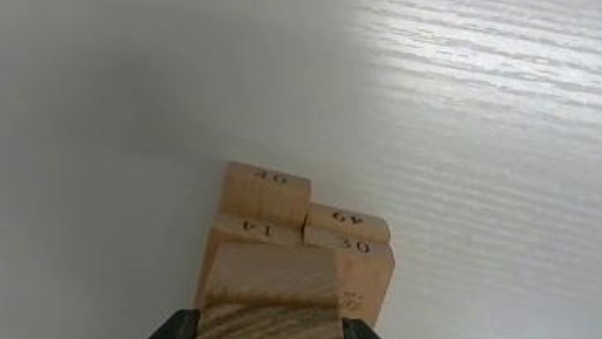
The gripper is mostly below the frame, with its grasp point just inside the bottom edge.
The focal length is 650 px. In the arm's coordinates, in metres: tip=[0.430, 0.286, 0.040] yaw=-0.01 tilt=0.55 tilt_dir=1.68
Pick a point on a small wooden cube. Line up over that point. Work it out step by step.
Small wooden cube: pixel (258, 194)
Where the gripper would land: (264, 330)
Error right in the image ≈ -0.004 m
Error up in the image ≈ 0.023 m
Image right, in the arm's axes = (cos(yaw), sin(yaw)) = (cos(-0.01), sin(-0.01)) = (1.000, -0.010)
Image up, in the arm's axes = (-sin(yaw), cos(yaw)) = (0.010, 1.000)
Move = error right · image right + error up · image up = -0.004 · (1.000, -0.010) + 0.023 · (0.010, 1.000) = (-0.004, 0.023) m
Goal = tip + move = (0.430, 0.286) + (-0.004, 0.023) = (0.426, 0.309) m
Distance to move = √((-0.004)² + 0.023²) = 0.023 m
Lined up to begin with (within 0.02 m)? 0.023 ≥ 0.02, so no
